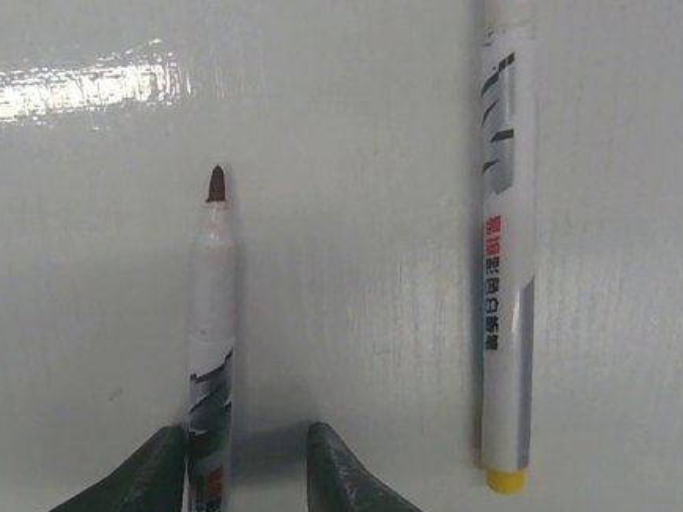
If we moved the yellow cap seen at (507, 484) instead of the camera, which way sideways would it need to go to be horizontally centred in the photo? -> left
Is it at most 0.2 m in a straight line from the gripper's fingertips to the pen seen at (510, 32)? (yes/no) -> yes
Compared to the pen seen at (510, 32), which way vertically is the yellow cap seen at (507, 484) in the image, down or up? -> down
